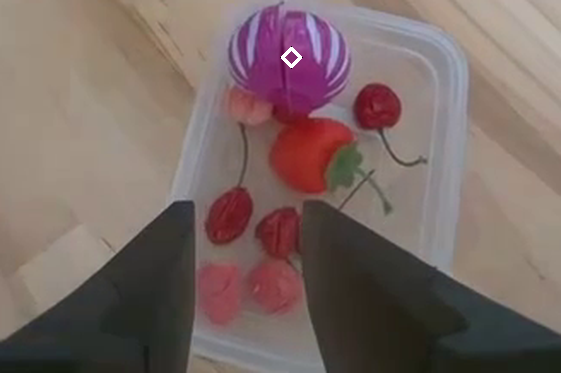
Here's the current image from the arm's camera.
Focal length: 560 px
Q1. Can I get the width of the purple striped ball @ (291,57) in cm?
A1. 5.5cm

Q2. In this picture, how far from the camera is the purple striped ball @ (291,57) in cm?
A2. 23.9cm

